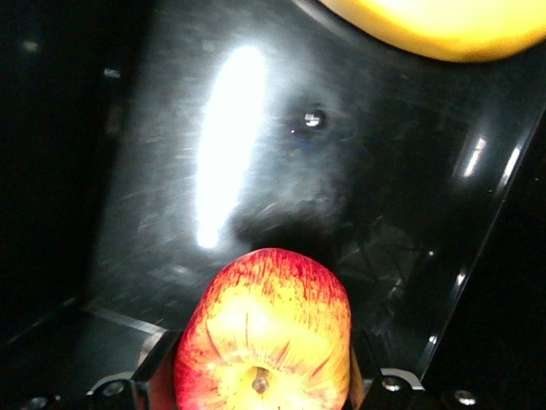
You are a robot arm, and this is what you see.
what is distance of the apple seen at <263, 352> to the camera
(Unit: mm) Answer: 122 mm
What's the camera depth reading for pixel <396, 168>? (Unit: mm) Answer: 203 mm
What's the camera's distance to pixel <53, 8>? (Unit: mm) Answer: 153 mm
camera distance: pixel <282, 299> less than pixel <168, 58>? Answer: yes
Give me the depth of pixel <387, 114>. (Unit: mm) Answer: 198 mm
